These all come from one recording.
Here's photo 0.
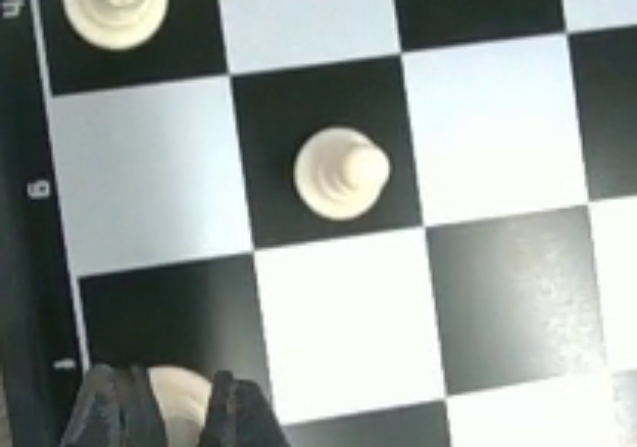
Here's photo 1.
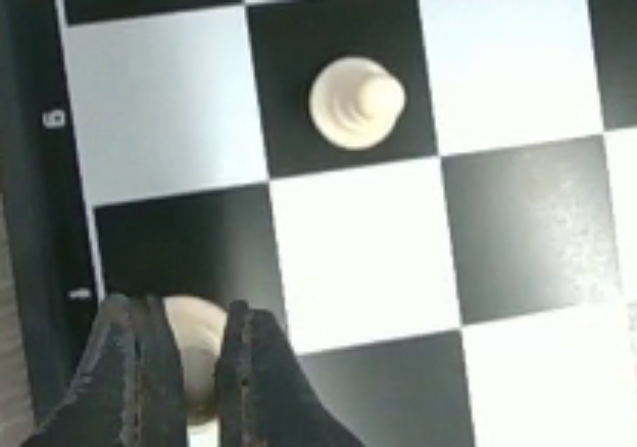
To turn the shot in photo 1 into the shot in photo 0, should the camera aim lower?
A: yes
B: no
B
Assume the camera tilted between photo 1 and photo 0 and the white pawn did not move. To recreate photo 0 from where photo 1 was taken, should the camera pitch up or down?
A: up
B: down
A
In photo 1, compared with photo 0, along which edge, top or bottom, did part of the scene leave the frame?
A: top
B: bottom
A
